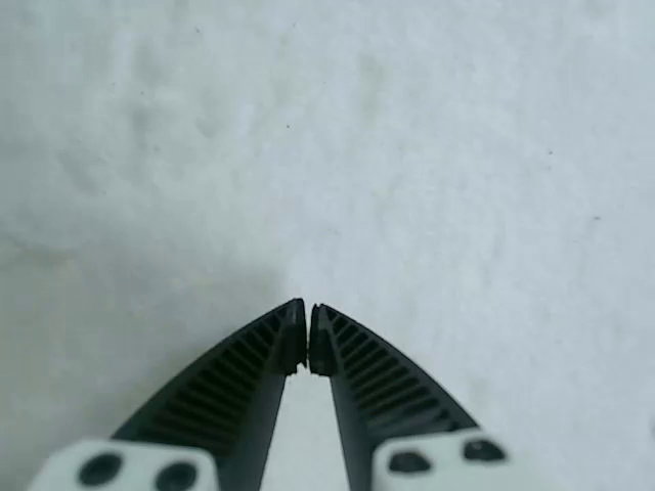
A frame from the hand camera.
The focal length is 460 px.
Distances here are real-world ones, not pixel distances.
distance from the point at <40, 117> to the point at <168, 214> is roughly 4.9 cm
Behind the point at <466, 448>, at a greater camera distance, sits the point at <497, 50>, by 10.3 cm.
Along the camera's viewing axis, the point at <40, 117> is 14.7 cm out.
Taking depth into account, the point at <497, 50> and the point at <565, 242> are 8.1 cm apart.
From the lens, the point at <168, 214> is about 15.7 cm away.
